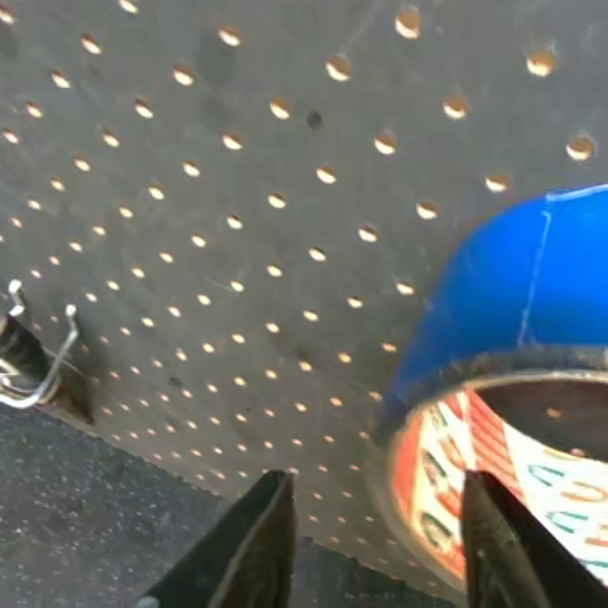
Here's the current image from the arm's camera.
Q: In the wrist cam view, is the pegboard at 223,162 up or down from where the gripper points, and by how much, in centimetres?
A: up by 3.8 centimetres
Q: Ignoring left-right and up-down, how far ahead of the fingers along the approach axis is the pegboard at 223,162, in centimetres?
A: 7.5 centimetres
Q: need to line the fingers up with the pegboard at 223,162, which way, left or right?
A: left
